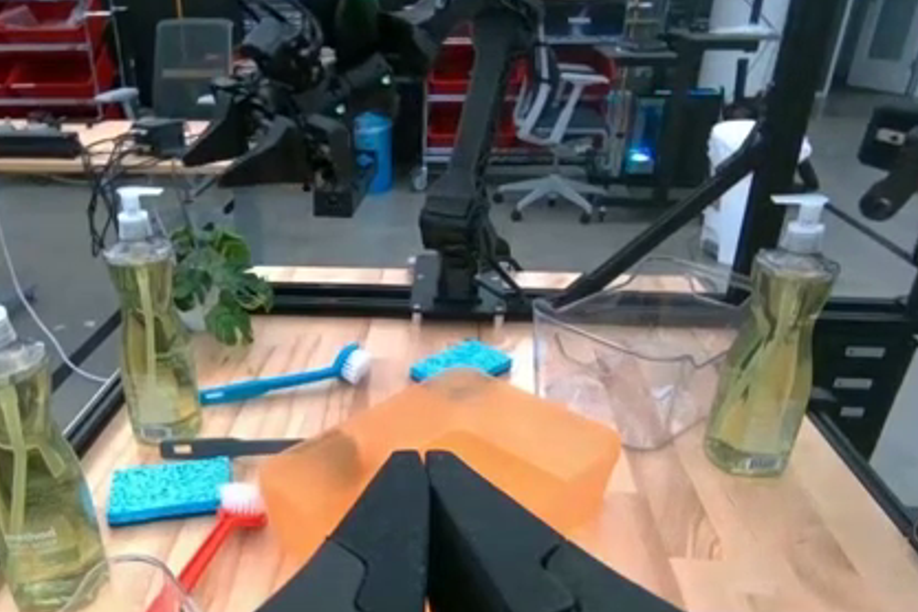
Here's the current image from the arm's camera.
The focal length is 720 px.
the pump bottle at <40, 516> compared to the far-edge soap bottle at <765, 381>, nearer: the pump bottle
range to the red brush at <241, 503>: 57.6 cm
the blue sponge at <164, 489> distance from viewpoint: 61.9 cm
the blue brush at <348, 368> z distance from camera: 78.7 cm
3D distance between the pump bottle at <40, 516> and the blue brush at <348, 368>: 37.9 cm
